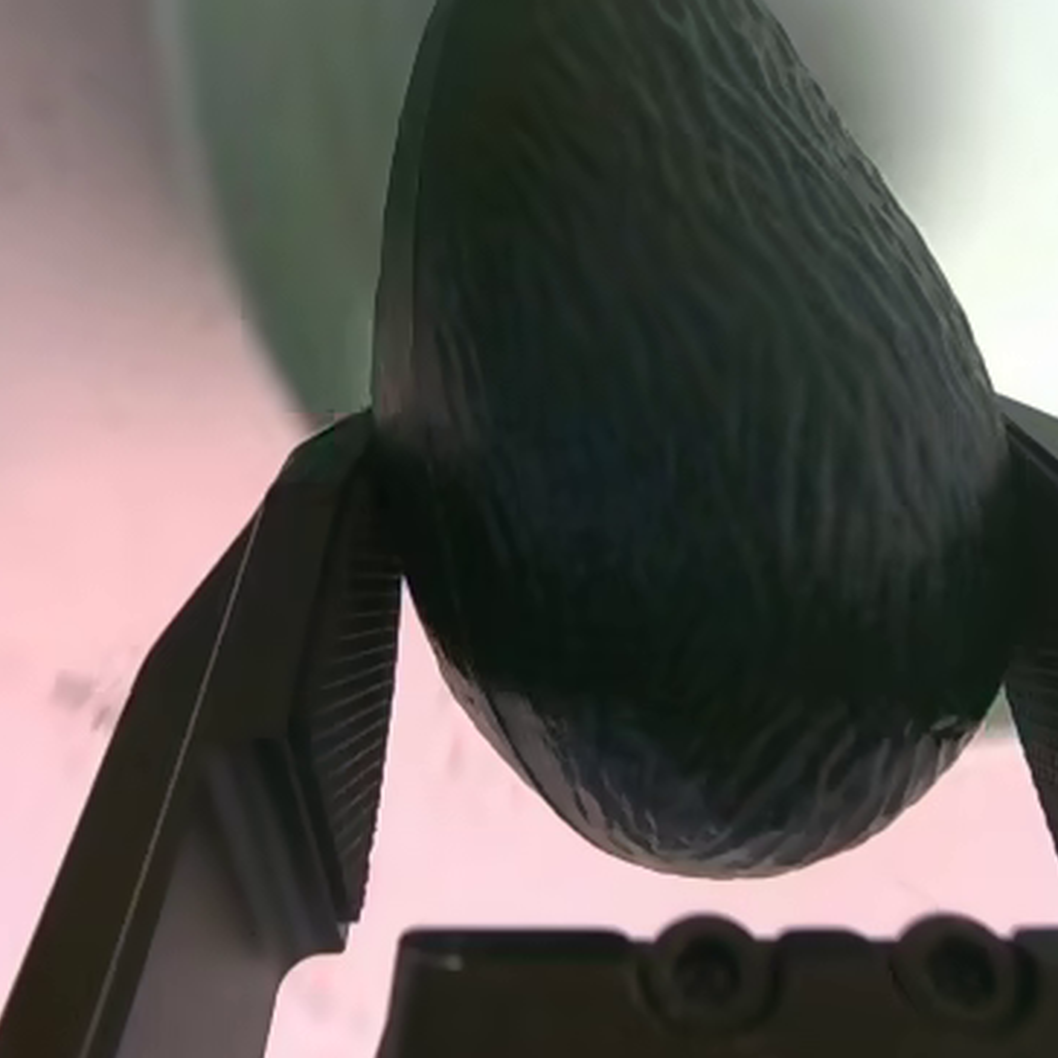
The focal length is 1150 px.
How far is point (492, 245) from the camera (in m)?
0.089
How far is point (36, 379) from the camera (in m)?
0.130
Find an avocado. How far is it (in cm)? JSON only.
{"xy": [693, 440], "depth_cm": 8.5}
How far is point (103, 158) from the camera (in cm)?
12.4
